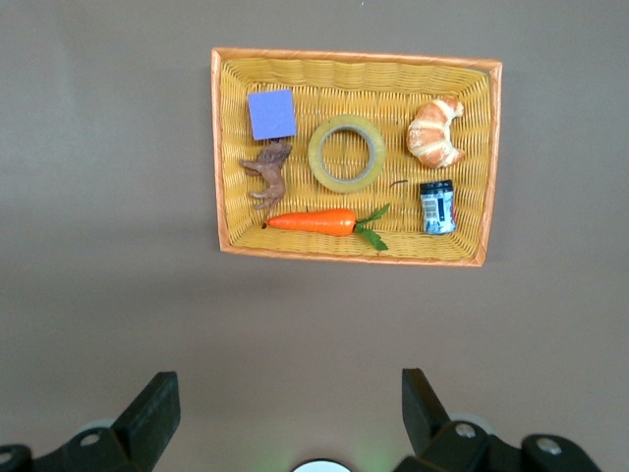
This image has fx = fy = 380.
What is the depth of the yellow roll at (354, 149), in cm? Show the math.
Physical size ≈ 11.2 cm
Opposite edges: (313, 170), (381, 136)
Apparent size = √((381 - 313)² + (170 - 136)²) = 76 px
Depth = focal length × physical size / apparent size = 380 × 11.2 / 76 = 56.0 cm
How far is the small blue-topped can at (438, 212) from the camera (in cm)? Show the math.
Physical size ≈ 7.7 cm
Opposite edges: (435, 182), (441, 234)
Apparent size = √((441 - 435)² + (234 - 182)²) = 52 px
Depth = focal length × physical size / apparent size = 380 × 7.7 / 52 = 56.3 cm
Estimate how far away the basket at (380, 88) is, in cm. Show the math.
Physical size ≈ 39.4 cm
Opposite edges: (214, 152), (497, 162)
Apparent size = √((497 - 214)² + (162 - 152)²) = 283 px
Depth = focal length × physical size / apparent size = 380 × 39.4 / 283 = 52.9 cm
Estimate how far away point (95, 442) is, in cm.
10.2
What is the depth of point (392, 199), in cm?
60.3
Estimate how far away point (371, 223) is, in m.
0.606
